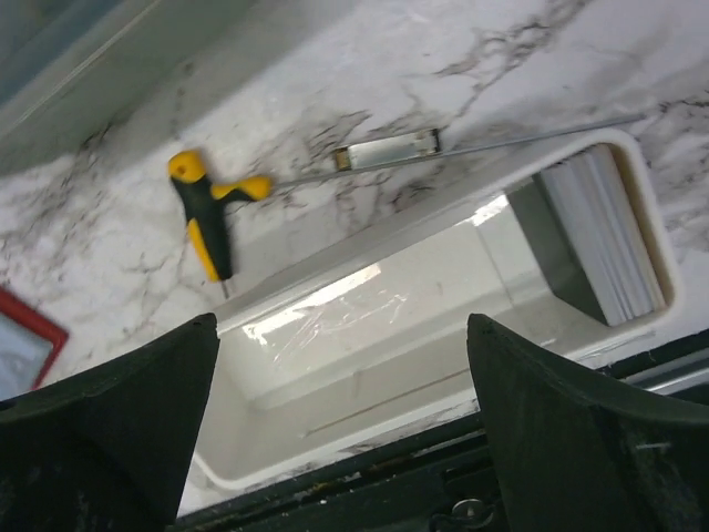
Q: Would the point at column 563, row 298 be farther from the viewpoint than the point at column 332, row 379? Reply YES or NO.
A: NO
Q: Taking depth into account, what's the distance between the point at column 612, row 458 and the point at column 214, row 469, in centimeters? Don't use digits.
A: Twenty-four centimetres
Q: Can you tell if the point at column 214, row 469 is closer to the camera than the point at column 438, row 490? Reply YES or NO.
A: YES
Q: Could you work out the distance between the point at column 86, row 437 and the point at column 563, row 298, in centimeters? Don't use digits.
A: Twenty-three centimetres
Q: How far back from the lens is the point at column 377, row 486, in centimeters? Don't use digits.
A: Thirty-three centimetres
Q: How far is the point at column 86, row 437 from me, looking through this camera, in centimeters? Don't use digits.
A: Eight centimetres
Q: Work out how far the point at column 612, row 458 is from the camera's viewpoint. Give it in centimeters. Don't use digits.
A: Six centimetres
